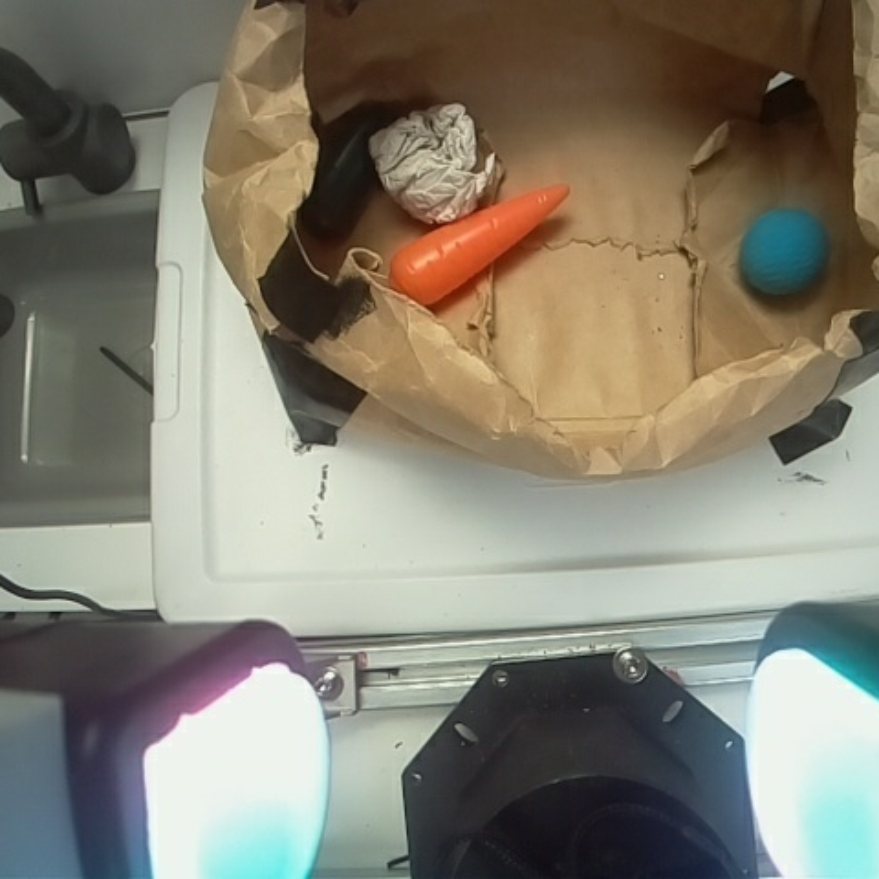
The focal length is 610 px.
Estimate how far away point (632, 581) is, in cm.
29.1
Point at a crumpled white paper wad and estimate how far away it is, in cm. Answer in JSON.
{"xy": [436, 160], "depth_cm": 28.0}
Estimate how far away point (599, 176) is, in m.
0.309
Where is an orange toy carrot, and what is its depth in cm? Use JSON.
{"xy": [482, 242], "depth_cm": 28.8}
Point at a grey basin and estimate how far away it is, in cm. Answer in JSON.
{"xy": [63, 367], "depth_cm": 32.1}
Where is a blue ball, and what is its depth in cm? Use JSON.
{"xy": [786, 249], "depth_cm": 27.2}
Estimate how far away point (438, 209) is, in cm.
29.0
